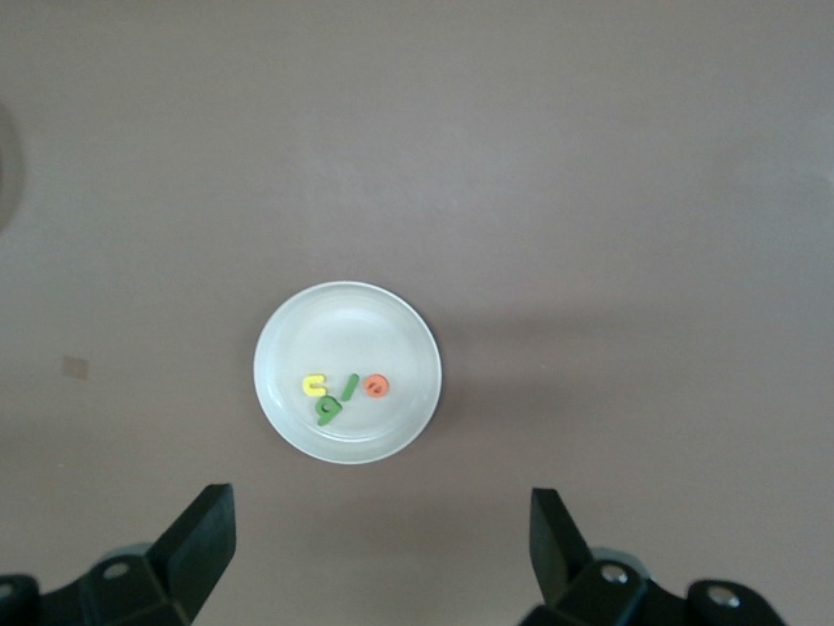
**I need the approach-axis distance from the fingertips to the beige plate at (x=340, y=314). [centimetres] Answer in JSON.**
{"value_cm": 38.6}

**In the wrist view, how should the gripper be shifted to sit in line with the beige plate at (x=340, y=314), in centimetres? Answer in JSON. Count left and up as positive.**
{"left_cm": 7.1, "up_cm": 1.5}

